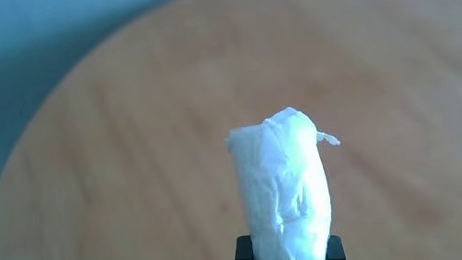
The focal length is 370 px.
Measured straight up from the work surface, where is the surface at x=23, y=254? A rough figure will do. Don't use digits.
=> zero millimetres
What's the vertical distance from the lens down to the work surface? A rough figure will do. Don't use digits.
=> two hundred fifty-three millimetres
